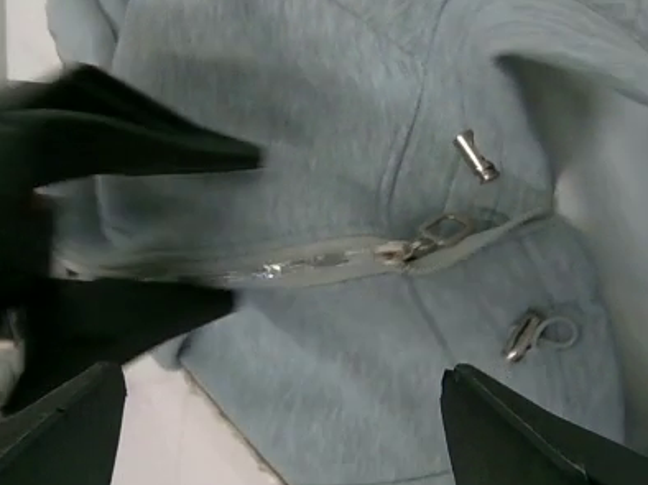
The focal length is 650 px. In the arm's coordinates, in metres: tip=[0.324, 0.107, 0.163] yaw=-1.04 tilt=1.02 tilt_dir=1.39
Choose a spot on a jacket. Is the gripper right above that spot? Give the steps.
Jacket: pixel (415, 74)
Spot straight below the gripper: (631, 260)
Error right in the picture ≈ -0.090 m
Error up in the picture ≈ 0.072 m
Picture right, in the arm's axes = (cos(yaw), sin(yaw)) = (cos(-1.04), sin(-1.04)) = (0.506, -0.862)
Picture up, in the arm's axes = (-sin(yaw), cos(yaw)) = (0.862, 0.506)
Move = error right · picture right + error up · picture up = -0.090 · (0.506, -0.862) + 0.072 · (0.862, 0.506) = (0.017, 0.114) m
Goal = tip + move = (0.324, 0.107) + (0.017, 0.114) = (0.341, 0.221) m
Distance to move = √(0.017² + 0.114²) = 0.115 m
Lined up (within 0.02 m)? 0.115 ≥ 0.02, so no
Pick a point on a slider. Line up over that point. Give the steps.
Slider: pixel (431, 235)
Spot straight below the gripper: (631, 260)
Error right in the picture ≈ -0.070 m
Error up in the picture ≈ 0.004 m
Picture right, in the arm's axes = (cos(yaw), sin(yaw)) = (cos(-1.04), sin(-1.04)) = (0.506, -0.862)
Picture up, in the arm's axes = (-sin(yaw), cos(yaw)) = (0.862, 0.506)
Move = error right · picture right + error up · picture up = -0.070 · (0.506, -0.862) + 0.004 · (0.862, 0.506) = (-0.032, 0.062) m
Goal = tip + move = (0.324, 0.107) + (-0.032, 0.062) = (0.292, 0.169) m
Distance to move = √((-0.032)² + 0.062²) = 0.070 m
Already lined up (within 0.02 m)? 0.070 ≥ 0.02, so no
